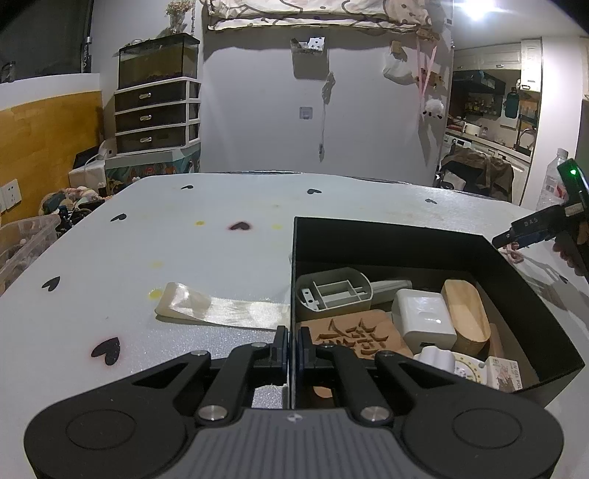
**Camera-to-wooden carved plaque at (353, 334) range?
[1] 0.409 m [2] 0.188 m [3] 0.889 m**
2

**How far is the white charger block at (423, 316) away from the spot at (89, 327)?
[1] 0.144 m [2] 0.286 m**
2

**What distance separates the table at (184, 239) from the camera?
[1] 0.188 m [2] 0.334 m [3] 0.106 m**
2

**Work out whether the grey plastic holder at (332, 293) or the white charger block at (423, 316) is the more distant one.
[1] the white charger block [2] the grey plastic holder**
2

**What's the depth of the black box at (405, 235) in this frame?
[1] 0.111 m [2] 0.239 m**
2

**Compared with the spot at (495, 151), is the spot at (147, 305) farther from the camera?
[1] Yes [2] No**
2

**What distance is the spot at (70, 328) from the camera at?
[1] 0.310 m [2] 0.116 m [3] 0.507 m [4] 0.190 m**
4

